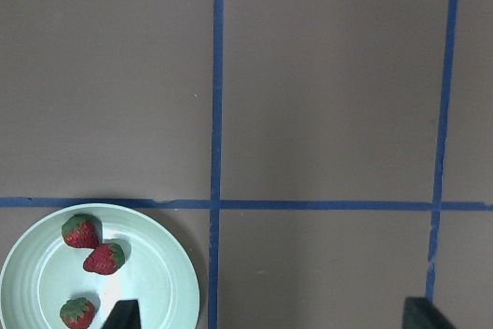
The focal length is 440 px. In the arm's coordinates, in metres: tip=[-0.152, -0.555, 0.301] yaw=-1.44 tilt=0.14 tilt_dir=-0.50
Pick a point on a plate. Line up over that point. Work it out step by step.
Plate: pixel (42, 275)
Where the gripper would land: (233, 214)
Gap right in the image ≈ -0.198 m
Gap up in the image ≈ -0.060 m
Image right, in the arm's axes = (cos(yaw), sin(yaw)) = (cos(-1.44), sin(-1.44)) = (0.130, -0.991)
Image up, in the arm's axes = (-sin(yaw), cos(yaw)) = (0.991, 0.130)
Move = gap right · image right + gap up · image up = -0.198 · (0.130, -0.991) + (-0.060) · (0.991, 0.130) = (-0.085, 0.188) m
Target = tip + move = (-0.152, -0.555) + (-0.085, 0.188) = (-0.237, -0.367) m
Length of the move = √((-0.085)² + 0.188²) = 0.206 m
Already lined up (within 0.02 m)? 0.206 ≥ 0.02, so no
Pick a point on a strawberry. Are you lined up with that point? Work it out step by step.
Strawberry: pixel (106, 258)
Where the gripper would land: (233, 214)
Gap right in the image ≈ -0.126 m
Gap up in the image ≈ -0.038 m
Image right, in the arm's axes = (cos(yaw), sin(yaw)) = (cos(-1.44), sin(-1.44)) = (0.130, -0.991)
Image up, in the arm's axes = (-sin(yaw), cos(yaw)) = (0.991, 0.130)
Move = gap right · image right + gap up · image up = -0.126 · (0.130, -0.991) + (-0.038) · (0.991, 0.130) = (-0.054, 0.120) m
Target = tip + move = (-0.152, -0.555) + (-0.054, 0.120) = (-0.206, -0.435) m
Length of the move = √((-0.054)² + 0.120²) = 0.132 m
Lined up (within 0.02 m)? 0.132 ≥ 0.02, so no
